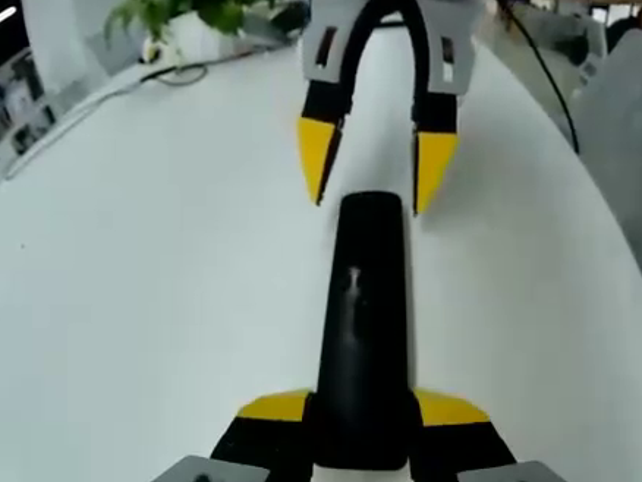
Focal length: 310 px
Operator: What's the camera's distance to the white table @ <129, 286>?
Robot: That's 187 millimetres.
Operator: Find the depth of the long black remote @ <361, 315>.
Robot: I'd say 134 millimetres.
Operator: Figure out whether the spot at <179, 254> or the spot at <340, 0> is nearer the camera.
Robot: The spot at <340, 0>, by the look of it.
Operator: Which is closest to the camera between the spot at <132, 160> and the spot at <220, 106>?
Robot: It's the spot at <132, 160>.
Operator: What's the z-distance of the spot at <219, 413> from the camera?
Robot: It's roughly 128 millimetres from the lens.
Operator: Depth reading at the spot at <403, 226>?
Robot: It's 188 millimetres away.
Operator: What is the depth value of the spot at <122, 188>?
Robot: I'd say 274 millimetres.
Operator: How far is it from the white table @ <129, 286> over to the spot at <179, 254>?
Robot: Best guess: 45 millimetres.
